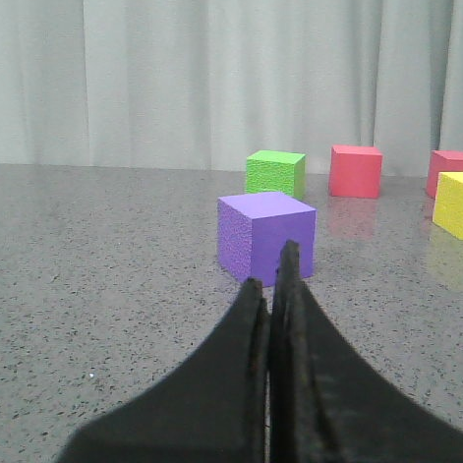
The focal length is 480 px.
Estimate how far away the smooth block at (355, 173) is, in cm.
64.3
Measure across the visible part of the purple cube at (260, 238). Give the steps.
Physical size ≈ 8.1 cm
Endpoints: (218, 238), (314, 238)
Size in the image = 314 − 218 = 96 px
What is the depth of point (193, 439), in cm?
5.3
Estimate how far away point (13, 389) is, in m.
0.254
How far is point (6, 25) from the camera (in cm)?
68.3
